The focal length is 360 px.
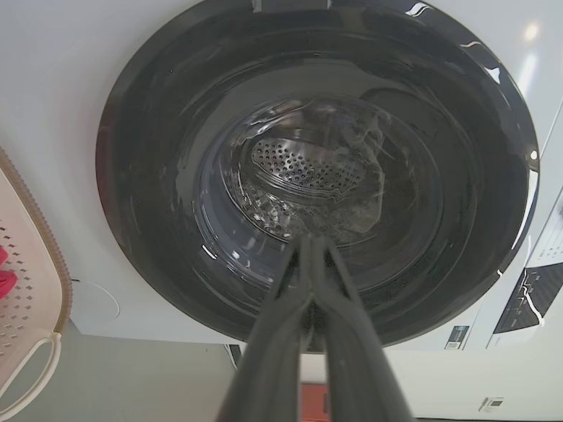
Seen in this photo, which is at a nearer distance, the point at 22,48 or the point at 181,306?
the point at 22,48

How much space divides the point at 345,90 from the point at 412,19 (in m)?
0.083

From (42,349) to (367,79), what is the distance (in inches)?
19.81

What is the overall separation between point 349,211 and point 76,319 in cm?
53.0

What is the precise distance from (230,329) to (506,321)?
41.3cm

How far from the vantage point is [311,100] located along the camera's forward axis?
34.4 centimetres

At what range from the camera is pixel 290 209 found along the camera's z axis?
0.473 meters

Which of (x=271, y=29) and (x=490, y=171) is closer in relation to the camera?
(x=271, y=29)

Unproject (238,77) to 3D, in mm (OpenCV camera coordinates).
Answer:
(-39, -122, 318)

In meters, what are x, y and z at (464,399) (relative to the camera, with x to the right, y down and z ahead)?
(0.618, 0.641, 1.149)

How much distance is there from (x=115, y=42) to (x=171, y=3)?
71 millimetres

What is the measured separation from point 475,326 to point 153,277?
1.563 ft

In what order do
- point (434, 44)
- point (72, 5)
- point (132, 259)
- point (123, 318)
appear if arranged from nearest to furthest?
1. point (434, 44)
2. point (72, 5)
3. point (132, 259)
4. point (123, 318)

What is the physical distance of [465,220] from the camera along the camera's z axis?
1.222ft

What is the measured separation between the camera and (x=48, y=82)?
369mm

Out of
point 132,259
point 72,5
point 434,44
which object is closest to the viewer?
point 434,44

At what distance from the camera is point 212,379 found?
135.9 centimetres

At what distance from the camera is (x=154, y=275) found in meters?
0.473

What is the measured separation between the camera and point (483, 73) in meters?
0.275

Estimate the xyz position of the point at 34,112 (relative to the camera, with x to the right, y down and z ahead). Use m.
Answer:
(-0.269, -0.108, 0.394)

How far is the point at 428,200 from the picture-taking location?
39.0 centimetres

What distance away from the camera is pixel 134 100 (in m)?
0.335

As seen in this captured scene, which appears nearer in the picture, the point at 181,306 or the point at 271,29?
the point at 271,29
